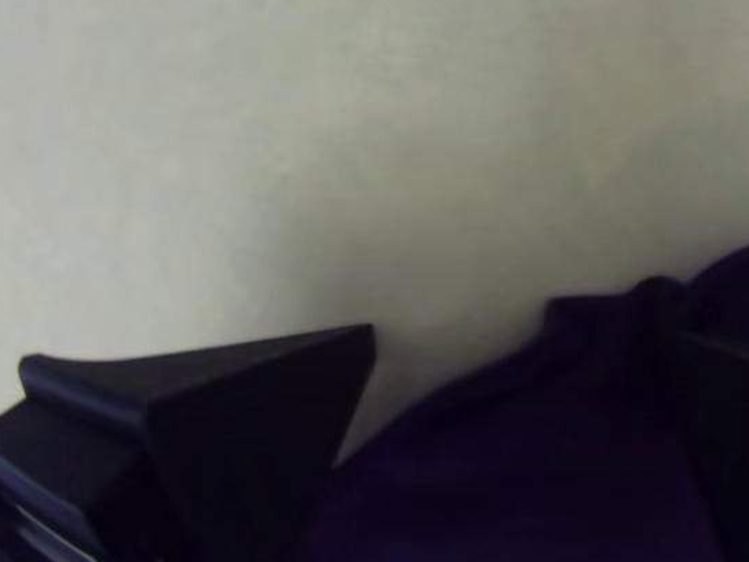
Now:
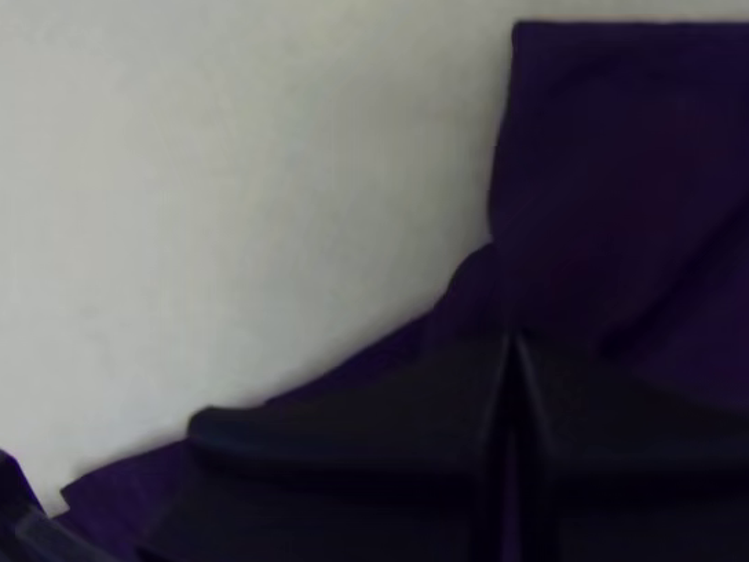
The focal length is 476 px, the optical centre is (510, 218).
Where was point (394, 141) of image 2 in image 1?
hidden
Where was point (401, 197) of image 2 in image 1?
hidden
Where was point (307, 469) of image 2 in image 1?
on the gripper
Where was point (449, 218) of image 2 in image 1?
out of view
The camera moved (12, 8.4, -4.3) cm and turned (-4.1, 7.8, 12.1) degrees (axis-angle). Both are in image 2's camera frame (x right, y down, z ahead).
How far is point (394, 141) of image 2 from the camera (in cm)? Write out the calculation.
Match in image 1: hidden, so can't triangulate
Estimated depth ~ 18.9 cm
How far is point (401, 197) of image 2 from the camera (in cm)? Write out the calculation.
Match in image 1: hidden, so can't triangulate
Estimated depth ~ 18.7 cm
